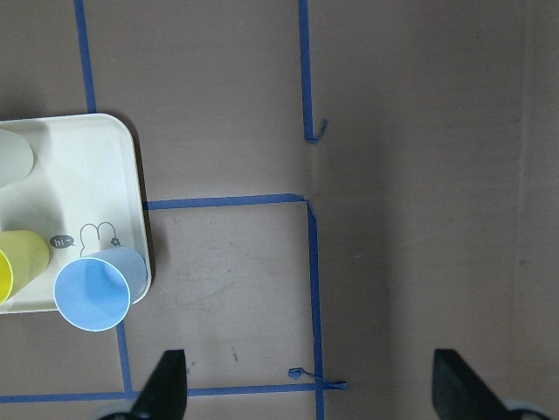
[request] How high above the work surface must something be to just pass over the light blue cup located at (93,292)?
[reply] The top of the light blue cup located at (93,292) is 8 centimeters above the work surface.
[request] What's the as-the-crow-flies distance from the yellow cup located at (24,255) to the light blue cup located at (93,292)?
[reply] As the crow flies, the yellow cup located at (24,255) to the light blue cup located at (93,292) is 8 centimeters.
